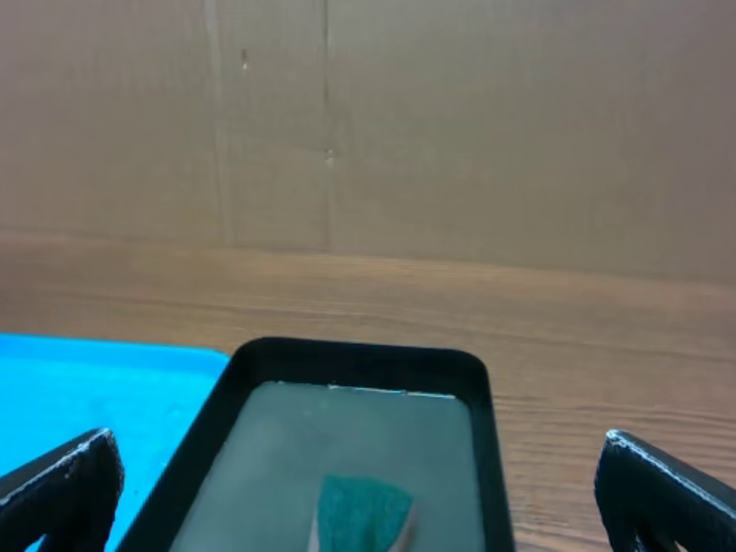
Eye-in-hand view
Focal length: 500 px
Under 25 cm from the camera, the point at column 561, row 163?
no
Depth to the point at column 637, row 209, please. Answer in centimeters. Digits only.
57.1
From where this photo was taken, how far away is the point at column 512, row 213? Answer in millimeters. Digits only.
595
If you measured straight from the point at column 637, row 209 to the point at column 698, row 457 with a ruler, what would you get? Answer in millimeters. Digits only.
317
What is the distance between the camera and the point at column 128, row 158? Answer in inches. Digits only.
25.5
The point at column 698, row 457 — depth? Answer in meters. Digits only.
0.338
